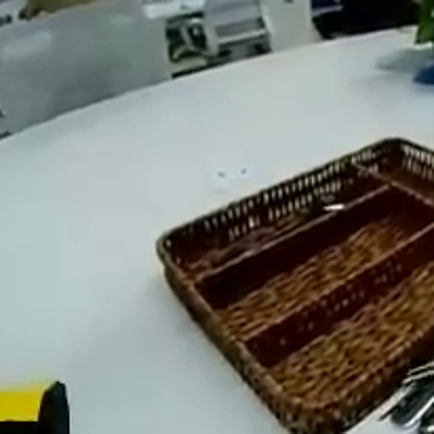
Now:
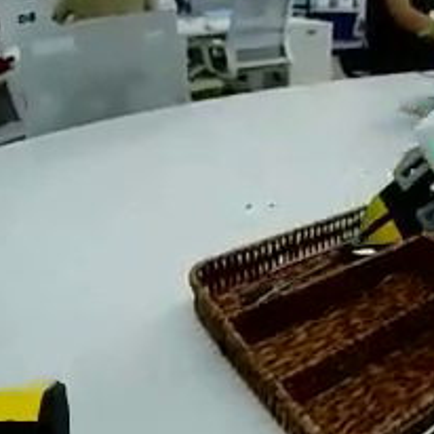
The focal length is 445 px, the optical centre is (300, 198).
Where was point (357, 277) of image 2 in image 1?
[326, 232]
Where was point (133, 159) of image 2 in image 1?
[109, 142]
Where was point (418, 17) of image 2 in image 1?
out of view
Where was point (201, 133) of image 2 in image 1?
[175, 109]
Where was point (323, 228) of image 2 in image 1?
[291, 187]
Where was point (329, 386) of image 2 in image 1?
[300, 346]
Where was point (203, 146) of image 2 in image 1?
[177, 121]
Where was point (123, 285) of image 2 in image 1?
[99, 264]
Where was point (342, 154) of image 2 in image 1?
[316, 115]
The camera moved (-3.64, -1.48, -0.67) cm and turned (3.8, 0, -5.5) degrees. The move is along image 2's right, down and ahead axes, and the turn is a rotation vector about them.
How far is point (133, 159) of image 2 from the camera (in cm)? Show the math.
In image 1: (109, 142)
Lens distortion: too large to triangulate
Estimated depth ≈ 78.9 cm
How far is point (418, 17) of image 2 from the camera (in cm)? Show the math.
In image 1: out of view, so can't triangulate
Estimated depth ≈ 148.8 cm
